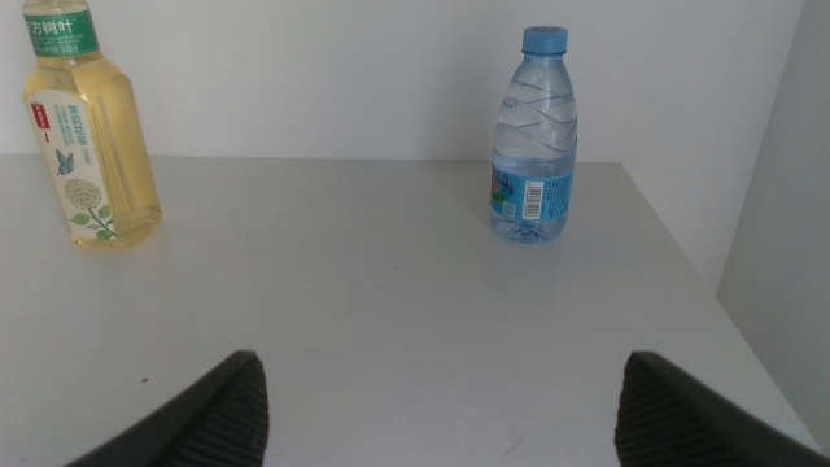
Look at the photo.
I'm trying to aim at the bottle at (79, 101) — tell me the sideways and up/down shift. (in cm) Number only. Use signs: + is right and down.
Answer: -24.2, -1.4
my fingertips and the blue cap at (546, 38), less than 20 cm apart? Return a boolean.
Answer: false
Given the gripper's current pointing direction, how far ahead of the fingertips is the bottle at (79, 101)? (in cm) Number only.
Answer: 31.7
